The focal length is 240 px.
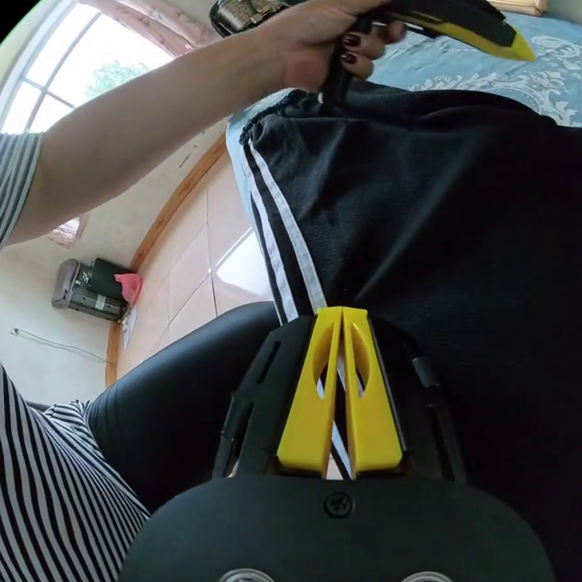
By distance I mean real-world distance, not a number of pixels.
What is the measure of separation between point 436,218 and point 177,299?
2.07 metres

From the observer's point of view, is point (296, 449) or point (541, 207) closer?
point (296, 449)

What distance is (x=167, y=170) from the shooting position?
2711 millimetres

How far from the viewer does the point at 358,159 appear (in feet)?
0.77

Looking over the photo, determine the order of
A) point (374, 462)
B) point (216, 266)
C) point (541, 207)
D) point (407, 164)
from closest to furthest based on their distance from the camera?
point (374, 462), point (541, 207), point (407, 164), point (216, 266)

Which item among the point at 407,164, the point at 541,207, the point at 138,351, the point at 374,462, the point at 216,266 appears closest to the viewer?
the point at 374,462

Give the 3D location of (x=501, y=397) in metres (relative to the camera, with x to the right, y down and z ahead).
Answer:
(0.127, 0.064, 0.102)

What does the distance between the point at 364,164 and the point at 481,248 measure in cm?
15.1

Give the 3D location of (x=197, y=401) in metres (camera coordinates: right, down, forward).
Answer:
(-0.110, 0.119, 0.248)

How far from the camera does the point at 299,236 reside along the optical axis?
9.96 inches

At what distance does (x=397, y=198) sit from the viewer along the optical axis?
0.20 meters

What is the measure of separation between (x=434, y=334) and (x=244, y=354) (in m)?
0.20

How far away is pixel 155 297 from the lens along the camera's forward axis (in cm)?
239.9

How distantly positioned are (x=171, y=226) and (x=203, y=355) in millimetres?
3075

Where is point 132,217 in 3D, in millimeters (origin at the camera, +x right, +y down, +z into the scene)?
(-2198, -1016, 2946)

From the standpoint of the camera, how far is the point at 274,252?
10.06 inches

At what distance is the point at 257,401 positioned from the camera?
73 mm

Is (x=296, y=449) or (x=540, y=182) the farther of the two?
(x=540, y=182)

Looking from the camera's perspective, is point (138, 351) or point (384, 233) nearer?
point (384, 233)

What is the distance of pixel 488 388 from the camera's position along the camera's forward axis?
10.8 cm

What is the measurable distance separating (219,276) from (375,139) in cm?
144.1

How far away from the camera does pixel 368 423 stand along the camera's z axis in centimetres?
6.2

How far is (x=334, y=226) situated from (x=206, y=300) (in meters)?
1.48
